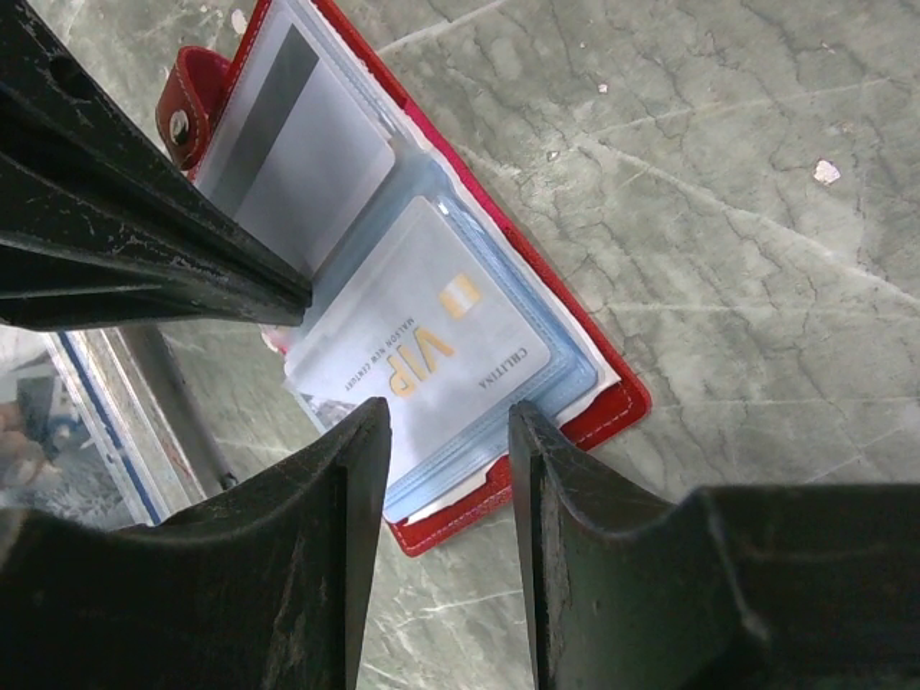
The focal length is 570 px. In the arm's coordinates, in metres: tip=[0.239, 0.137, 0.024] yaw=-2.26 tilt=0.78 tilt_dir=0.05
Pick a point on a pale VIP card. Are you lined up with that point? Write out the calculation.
Pale VIP card: pixel (423, 334)
Spot straight below the gripper: (471, 397)
Gap right in the image: about -0.016 m
Gap up in the image: about 0.016 m
Image right, in the arm's axes = (cos(yaw), sin(yaw)) = (cos(-2.26), sin(-2.26)) = (-0.636, -0.772)
Image up, in the arm's axes = (-sin(yaw), cos(yaw)) = (0.772, -0.636)
Move = gap right * image right + gap up * image up = -0.016 * (-0.636, -0.772) + 0.016 * (0.772, -0.636) = (0.023, 0.002) m
Target = tip + move = (0.239, 0.137) + (0.023, 0.002) = (0.262, 0.139) m
Length of the move = sqrt(0.023^2 + 0.002^2) = 0.023 m
Lined up (within 0.02 m)? 0.023 >= 0.02, so no
